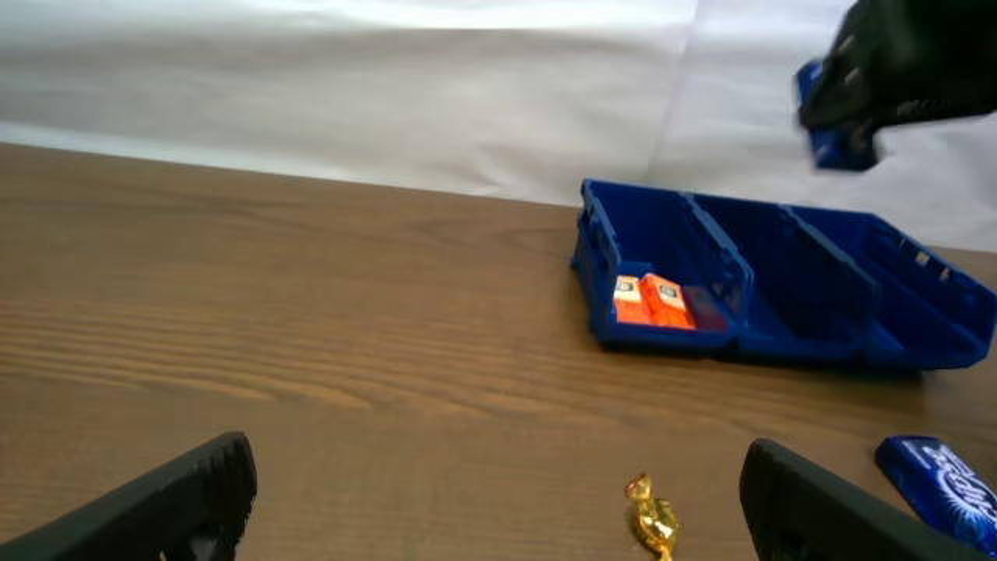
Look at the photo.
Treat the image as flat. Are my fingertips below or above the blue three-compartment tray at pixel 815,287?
Below.
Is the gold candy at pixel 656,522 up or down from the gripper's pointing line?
Down.
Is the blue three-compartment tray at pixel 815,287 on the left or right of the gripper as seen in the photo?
Right.
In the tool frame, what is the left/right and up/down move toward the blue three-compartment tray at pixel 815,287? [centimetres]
Right 26 centimetres, down 12 centimetres.
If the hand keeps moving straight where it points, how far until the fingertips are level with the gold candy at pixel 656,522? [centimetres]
11 centimetres.
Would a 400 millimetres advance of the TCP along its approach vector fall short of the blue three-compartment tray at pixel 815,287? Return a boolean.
False
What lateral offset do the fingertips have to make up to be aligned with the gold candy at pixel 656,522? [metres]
Right 0.08 metres.
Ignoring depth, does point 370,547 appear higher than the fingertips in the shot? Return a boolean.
False.
